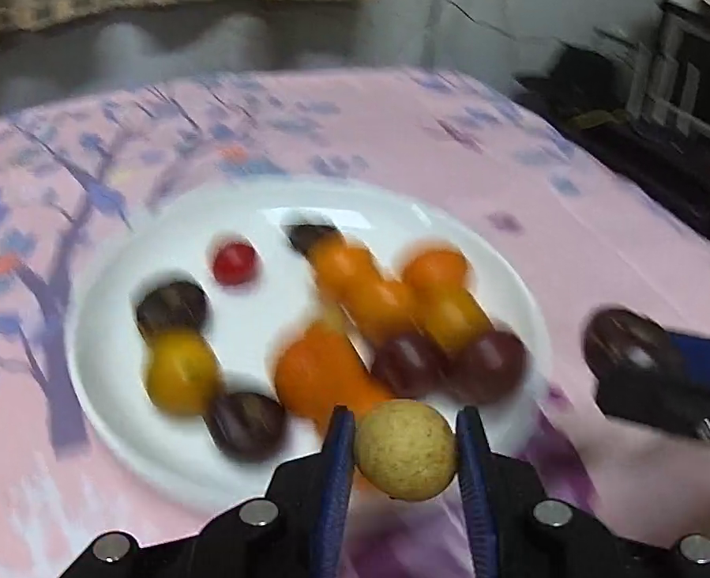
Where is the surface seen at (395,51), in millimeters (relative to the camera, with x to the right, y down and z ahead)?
(90, -598, 1116)

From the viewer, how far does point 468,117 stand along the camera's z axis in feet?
1.956

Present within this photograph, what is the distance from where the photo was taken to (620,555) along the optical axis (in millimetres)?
59

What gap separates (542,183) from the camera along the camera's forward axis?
0.452m

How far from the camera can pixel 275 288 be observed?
0.968 feet

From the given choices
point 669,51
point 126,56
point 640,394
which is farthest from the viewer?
point 669,51

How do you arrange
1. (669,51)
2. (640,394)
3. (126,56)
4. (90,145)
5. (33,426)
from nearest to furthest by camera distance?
(640,394) < (33,426) < (90,145) < (126,56) < (669,51)

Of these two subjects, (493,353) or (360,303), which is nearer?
(493,353)

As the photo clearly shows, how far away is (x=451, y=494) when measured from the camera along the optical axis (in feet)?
0.663

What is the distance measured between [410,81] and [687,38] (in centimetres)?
112.0

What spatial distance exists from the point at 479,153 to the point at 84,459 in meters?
0.470

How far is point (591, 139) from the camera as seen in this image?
1.001 metres

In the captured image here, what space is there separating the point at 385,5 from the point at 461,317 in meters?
1.054

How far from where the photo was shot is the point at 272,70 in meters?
1.035

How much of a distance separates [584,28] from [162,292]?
1.491m

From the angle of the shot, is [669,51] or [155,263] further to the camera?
[669,51]

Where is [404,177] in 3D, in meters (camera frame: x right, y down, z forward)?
(0.045, -0.103, 0.439)

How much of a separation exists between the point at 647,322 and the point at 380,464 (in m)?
0.108

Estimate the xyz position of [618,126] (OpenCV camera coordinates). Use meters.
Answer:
(0.606, -0.388, 0.969)

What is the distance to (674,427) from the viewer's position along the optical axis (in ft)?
0.361

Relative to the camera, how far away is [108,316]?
0.792ft

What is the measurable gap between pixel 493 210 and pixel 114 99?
1.569 feet

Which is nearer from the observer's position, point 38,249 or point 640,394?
point 640,394
